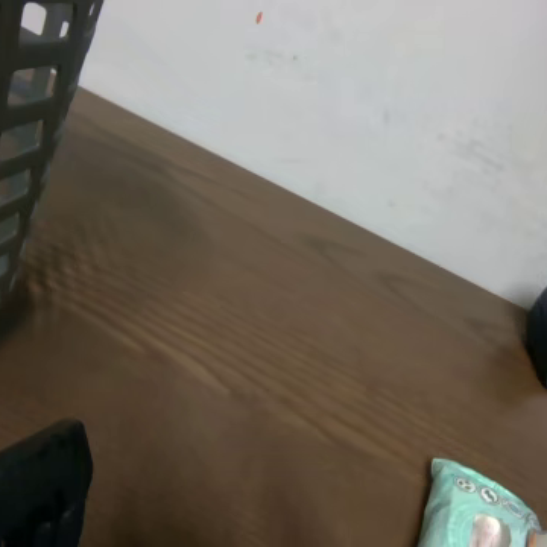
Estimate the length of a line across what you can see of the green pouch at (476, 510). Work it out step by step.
True span ≈ 6.9 cm
Opposite edges: (428, 502), (536, 520)
Apparent span = √((536 − 428)² + (520 − 502)²) = 109 px
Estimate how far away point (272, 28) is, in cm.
53.5
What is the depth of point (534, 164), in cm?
55.0
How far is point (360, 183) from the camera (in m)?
0.595
